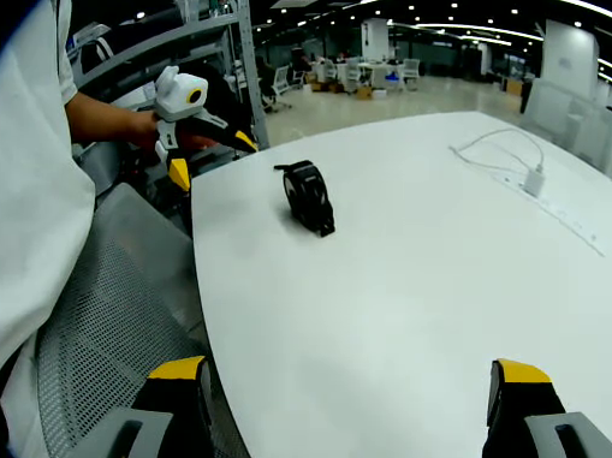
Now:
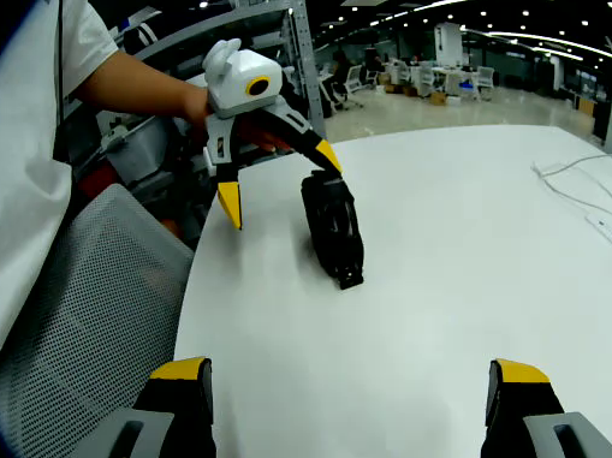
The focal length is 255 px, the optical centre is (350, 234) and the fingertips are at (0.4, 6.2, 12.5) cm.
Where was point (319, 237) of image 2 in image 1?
[303, 205]
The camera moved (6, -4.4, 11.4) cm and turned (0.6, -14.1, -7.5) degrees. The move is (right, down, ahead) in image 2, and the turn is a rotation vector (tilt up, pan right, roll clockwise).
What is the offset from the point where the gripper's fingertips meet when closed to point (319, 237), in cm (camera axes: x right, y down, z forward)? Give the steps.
In image 1: (303, 205)
Lens distortion: small
Without the rotation = (303, 205) rotated by (-0.6, 14.1, 7.5) degrees = (370, 206)
Disparity in x = 370 - 319 = 51 px
Pixels from centre = 370 - 350 = 20 px
Depth = (focal length · move right - pixels from centre · move ahead) / disparity = (255 · 6 - 20 · 11.4) / 51 = (1530 - 228) / 51 = 1302 / 51 = 25.5 cm
Right of the camera = (x - centre x) · depth / focal length = (319 - 350) · 25.5 / 255 = -3.1 cm
Down from the camera = (y - centre y) · depth / focal length = (237 - 234) · 25.5 / 255 = 0.3 cm
From the fingertips = (right, down, depth) - fingertips = (-3.1, 0.3, 25.5) - (0.4, 6.2, 12.5) = (-3.5, -5.9, 13.0) cm
Is that point where the fingertips would close? no
